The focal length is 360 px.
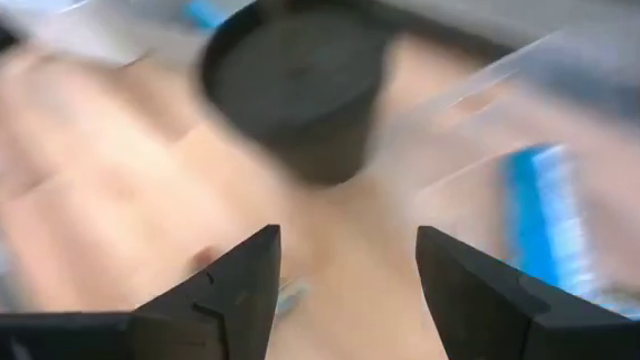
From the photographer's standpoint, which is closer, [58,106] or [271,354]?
[271,354]

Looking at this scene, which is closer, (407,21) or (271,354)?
(271,354)

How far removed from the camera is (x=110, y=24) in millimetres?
368

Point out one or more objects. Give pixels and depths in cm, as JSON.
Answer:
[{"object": "dark pot", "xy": [293, 85], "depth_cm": 21.9}]

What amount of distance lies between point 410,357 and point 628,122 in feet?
0.704

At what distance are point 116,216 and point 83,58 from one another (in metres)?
0.257

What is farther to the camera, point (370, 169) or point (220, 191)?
point (220, 191)

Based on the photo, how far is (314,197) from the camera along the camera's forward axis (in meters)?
0.273

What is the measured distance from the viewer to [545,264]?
17.6 cm

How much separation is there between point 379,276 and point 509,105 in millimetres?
163

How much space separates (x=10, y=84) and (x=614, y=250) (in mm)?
637

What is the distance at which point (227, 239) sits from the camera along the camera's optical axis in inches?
10.68

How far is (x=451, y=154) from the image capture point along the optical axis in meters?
0.264

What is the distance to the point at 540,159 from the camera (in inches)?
8.46

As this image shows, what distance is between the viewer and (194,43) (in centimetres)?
33.1

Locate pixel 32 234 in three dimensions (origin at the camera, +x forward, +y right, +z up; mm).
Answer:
(318, -256, -48)

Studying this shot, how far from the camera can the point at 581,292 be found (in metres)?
0.166

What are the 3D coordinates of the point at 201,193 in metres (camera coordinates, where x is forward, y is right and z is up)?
(0.297, -0.097, -0.011)
